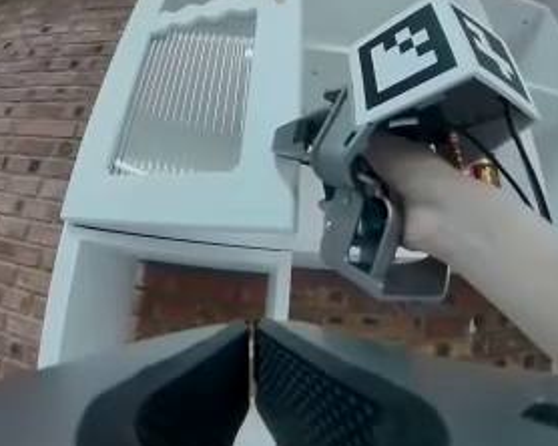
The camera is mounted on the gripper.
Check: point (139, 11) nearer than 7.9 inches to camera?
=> no
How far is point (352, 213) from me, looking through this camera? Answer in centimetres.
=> 18.2 centimetres
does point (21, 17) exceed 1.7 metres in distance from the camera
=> no
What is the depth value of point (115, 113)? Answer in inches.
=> 14.3 inches
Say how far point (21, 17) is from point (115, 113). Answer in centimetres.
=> 111.2 centimetres
